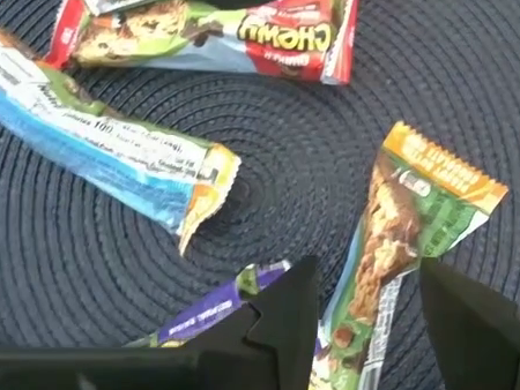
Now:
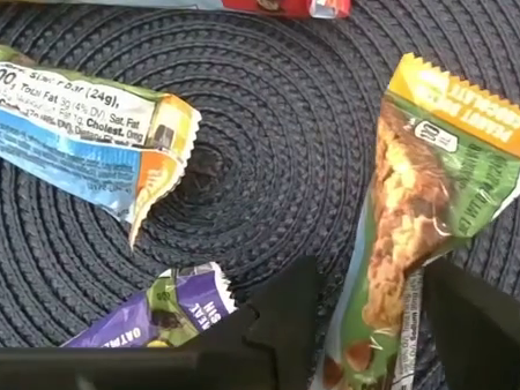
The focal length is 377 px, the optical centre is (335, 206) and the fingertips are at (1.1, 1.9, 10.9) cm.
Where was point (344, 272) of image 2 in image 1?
[338, 277]
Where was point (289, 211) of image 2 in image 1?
[299, 231]
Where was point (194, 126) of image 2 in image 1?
[235, 168]
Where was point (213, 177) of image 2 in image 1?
[242, 202]
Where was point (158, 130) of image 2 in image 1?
[207, 169]
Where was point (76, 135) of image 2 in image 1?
[151, 171]
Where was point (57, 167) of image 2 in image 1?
[133, 193]
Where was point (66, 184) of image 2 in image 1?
[137, 204]
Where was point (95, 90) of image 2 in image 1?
[167, 139]
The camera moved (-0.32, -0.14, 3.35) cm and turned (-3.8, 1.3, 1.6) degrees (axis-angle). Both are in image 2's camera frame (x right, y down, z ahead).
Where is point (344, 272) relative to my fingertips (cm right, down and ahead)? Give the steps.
Match in image 1: (338, 277)
Lens distortion: small
Corrected for the turn = (338, 277) rotated by (3.8, -1.3, -1.6) degrees = (331, 251)
Parallax in y = 251 - 272 = -21 px
Pixels from centre = 251 - 206 = 45 px
Depth = (focal length · move down - pixels from centre · move ahead) / parallax = (377 · (-0.14) - 45 · 3.35) / (-21) = (-52.78 - 150.75) / (-21) = -203.53 / (-21) = 9.7 cm
Right of the camera = (x - centre x) · depth / focal length = (344 - 335) · 9.7 / 377 = 0.2 cm
Down from the camera = (y - centre y) · depth / focal length = (272 - 206) · 9.7 / 377 = 1.7 cm
From the fingertips = (right, down, depth) - fingertips = (0.2, 1.7, 9.7) - (1.1, 1.9, 10.9) = (-0.9, -0.2, -1.2) cm
Between the fingers? yes
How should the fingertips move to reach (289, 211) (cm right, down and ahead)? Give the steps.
Match in image 1: (299, 231)
Lens distortion: small
Corrected for the turn = (299, 231) rotated by (3.8, -1.3, -1.6) degrees = (291, 207)
Parallax in y = 207 - 211 = -4 px, too small to triangulate
Depth ≈ 10.9 cm
Right of the camera = (x - centre x) · depth / focal length = (289 - 335) · 10.9 / 377 = -1.3 cm
Down from the camera = (y - centre y) · depth / focal length = (211 - 206) · 10.9 / 377 = 0.1 cm
From the fingertips = (right, down, depth) - fingertips = (-1.3, 0.1, 10.9) - (1.1, 1.9, 10.9) = (-2.4, -1.8, 0.0) cm
Between the fingers? maybe
